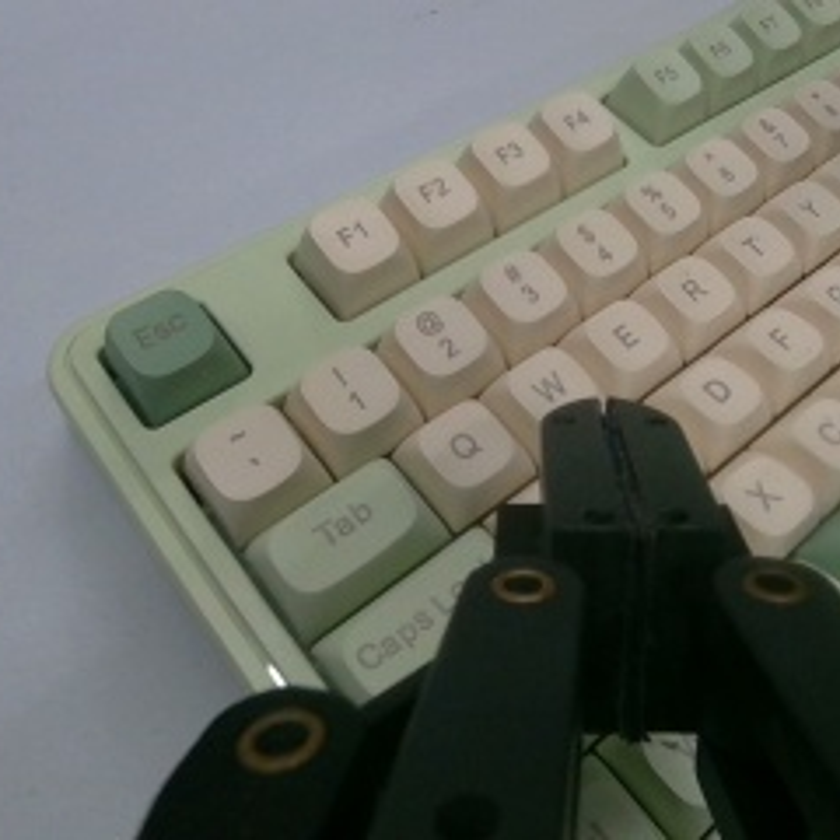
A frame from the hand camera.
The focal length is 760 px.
Input: Would lifting the green Esc key located at x=173, y=358 straight up in the picture leave it on the left side of the image?
Output: yes
Input: Dragging the green Esc key located at x=173, y=358 to the left in the image: toward the centre or away from the centre?
Output: away from the centre
